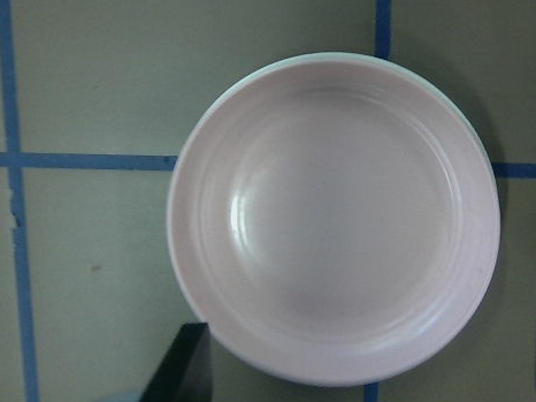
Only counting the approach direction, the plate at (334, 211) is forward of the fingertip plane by 21 cm.
